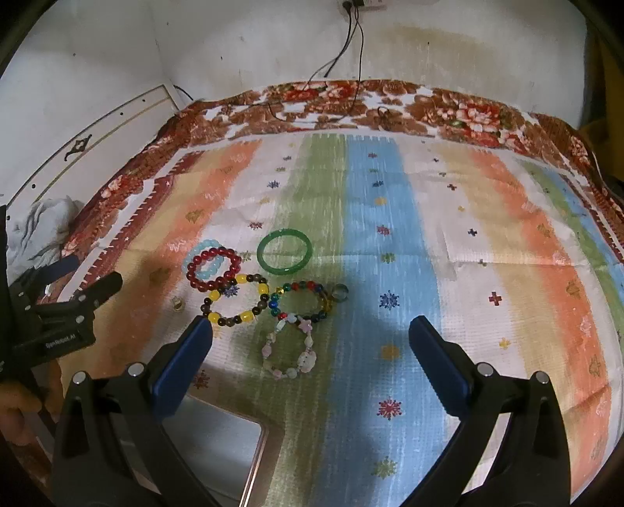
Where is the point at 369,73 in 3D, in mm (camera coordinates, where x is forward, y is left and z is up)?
(743, -229, 715)

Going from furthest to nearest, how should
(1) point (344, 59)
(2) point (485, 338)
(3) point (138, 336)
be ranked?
1. (1) point (344, 59)
2. (3) point (138, 336)
3. (2) point (485, 338)

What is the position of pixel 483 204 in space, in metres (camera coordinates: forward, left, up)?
(0.343, -0.308, 0.086)

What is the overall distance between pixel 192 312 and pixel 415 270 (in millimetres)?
281

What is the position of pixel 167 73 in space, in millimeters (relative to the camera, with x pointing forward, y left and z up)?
(807, 749, 928)

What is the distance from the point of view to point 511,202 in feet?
1.129

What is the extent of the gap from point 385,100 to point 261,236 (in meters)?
0.703

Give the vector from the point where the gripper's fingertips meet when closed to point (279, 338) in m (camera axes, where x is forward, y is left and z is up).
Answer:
(0.109, 0.035, -0.054)

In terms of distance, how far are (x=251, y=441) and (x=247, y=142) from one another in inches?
25.57

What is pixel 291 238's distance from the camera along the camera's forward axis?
13.22 inches

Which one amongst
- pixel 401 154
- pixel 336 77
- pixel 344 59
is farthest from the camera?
pixel 336 77

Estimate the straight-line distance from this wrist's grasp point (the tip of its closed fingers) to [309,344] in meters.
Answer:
0.114

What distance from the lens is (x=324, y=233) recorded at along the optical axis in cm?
33.5

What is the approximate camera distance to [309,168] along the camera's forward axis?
0.461 m

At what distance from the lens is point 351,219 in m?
0.348

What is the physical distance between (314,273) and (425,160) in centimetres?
37.0

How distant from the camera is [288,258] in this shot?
1.022 ft

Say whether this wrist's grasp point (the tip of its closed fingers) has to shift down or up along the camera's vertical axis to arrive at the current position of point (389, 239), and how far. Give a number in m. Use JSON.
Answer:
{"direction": "up", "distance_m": 0.054}

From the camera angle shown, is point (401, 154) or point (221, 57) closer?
point (401, 154)

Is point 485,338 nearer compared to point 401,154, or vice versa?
point 485,338

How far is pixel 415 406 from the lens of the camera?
0.563 feet

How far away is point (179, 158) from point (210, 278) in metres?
0.523

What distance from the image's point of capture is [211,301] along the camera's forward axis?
0.899ft

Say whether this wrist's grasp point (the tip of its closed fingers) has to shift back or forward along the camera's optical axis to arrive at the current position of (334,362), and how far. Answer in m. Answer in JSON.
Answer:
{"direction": "forward", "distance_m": 0.086}

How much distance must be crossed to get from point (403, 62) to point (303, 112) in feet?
1.584

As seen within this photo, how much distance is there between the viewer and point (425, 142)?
518mm

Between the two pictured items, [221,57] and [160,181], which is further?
[221,57]
